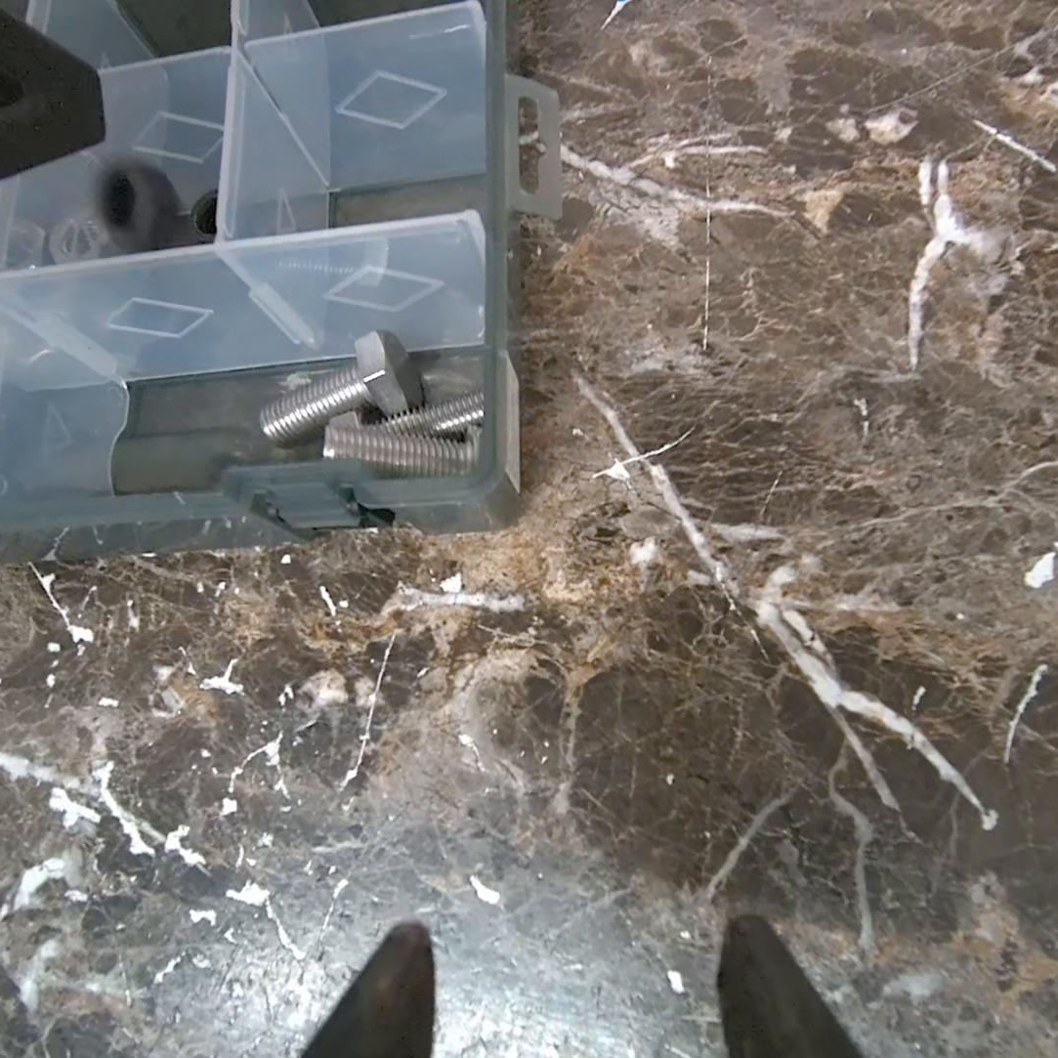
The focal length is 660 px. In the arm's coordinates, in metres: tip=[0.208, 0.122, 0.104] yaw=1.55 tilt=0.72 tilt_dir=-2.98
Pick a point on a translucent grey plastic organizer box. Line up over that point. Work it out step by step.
Translucent grey plastic organizer box: at (349, 128)
Spot straight below the gripper: (626, 852)
Gap right in the image: about -0.084 m
Gap up in the image: about 0.215 m
Image right, in the arm's axes = (cos(yaw), sin(yaw)) = (cos(1.55), sin(1.55)) = (0.021, 1.000)
Image up, in the arm's axes = (-sin(yaw), cos(yaw)) = (-1.000, 0.021)
Move = gap right * image right + gap up * image up = -0.084 * (0.021, 1.000) + 0.215 * (-1.000, 0.021) = (-0.217, -0.079) m
Target = tip + move = (0.208, 0.122) + (-0.217, -0.079) = (-0.009, 0.043) m
Distance to move = sqrt((-0.217)^2 + (-0.079)^2) = 0.231 m
Already lined up (within 0.02 m)? 0.231 >= 0.02, so no
